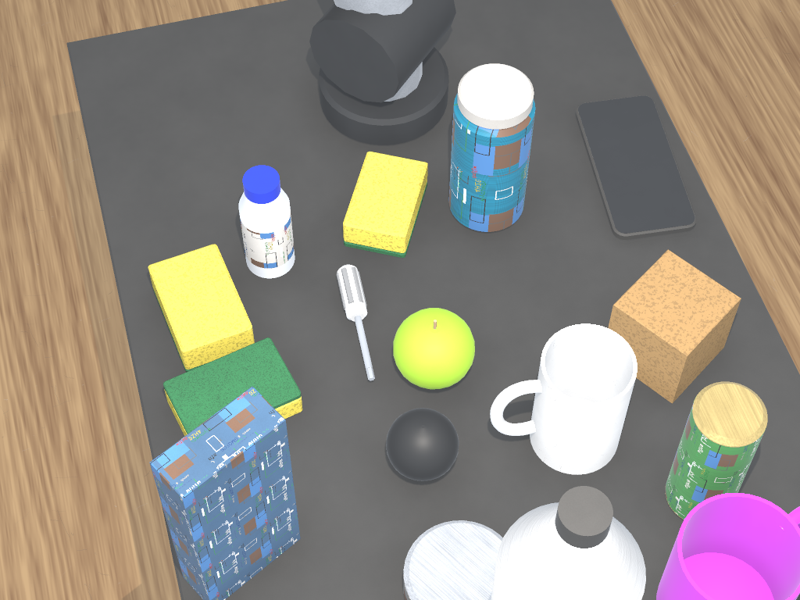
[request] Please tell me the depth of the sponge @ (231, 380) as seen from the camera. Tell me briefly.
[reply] It's roughly 1.16 m from the lens.
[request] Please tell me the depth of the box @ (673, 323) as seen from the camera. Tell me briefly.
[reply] It's roughly 1.14 m from the lens.
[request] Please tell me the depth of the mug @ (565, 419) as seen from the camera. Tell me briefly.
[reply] It's roughly 1.09 m from the lens.
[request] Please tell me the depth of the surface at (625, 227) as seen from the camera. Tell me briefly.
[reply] It's roughly 1.28 m from the lens.
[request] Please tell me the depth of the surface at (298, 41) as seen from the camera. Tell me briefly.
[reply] It's roughly 1.41 m from the lens.
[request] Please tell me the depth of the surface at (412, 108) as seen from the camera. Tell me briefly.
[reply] It's roughly 1.32 m from the lens.
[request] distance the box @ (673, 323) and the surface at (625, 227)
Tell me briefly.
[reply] I get 0.16 m.
